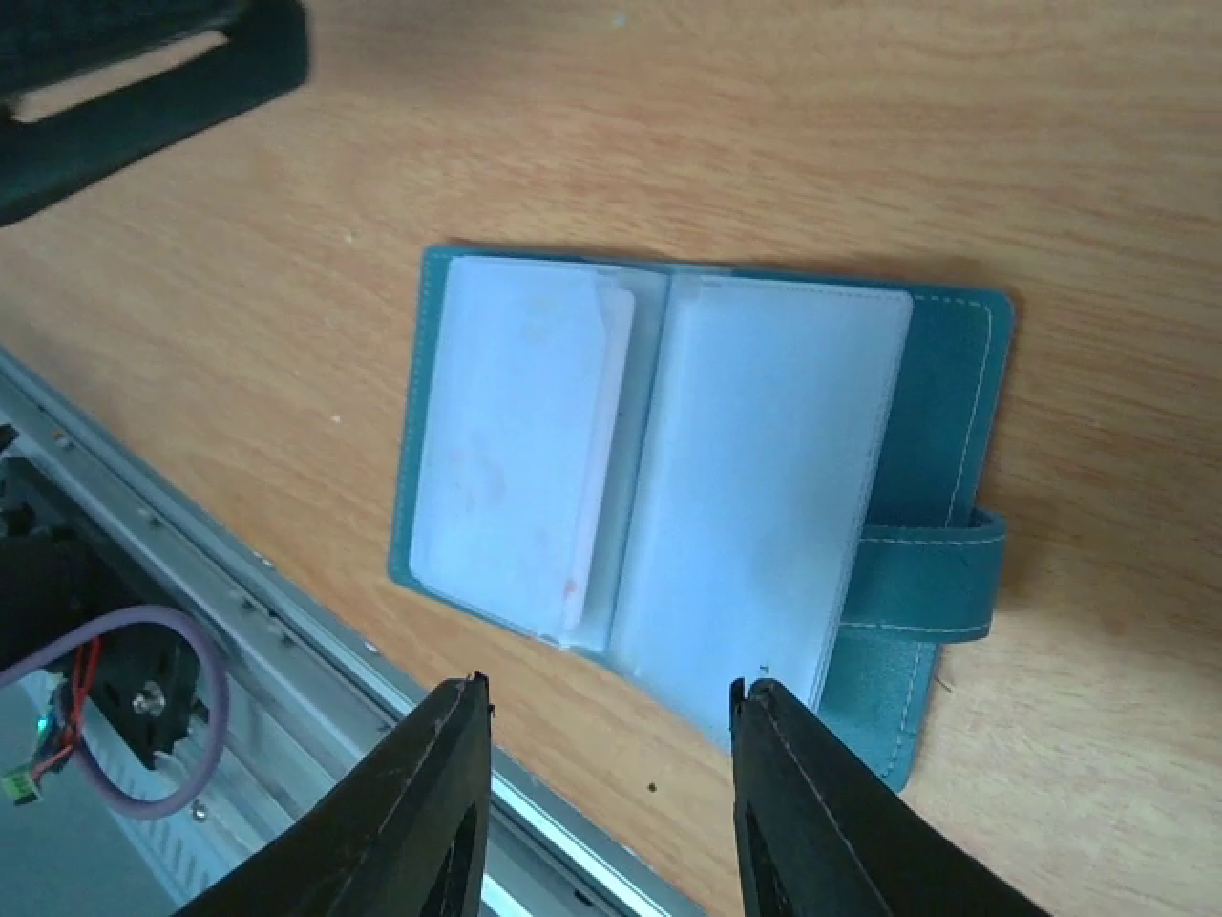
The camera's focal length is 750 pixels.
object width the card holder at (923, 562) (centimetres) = 9.8
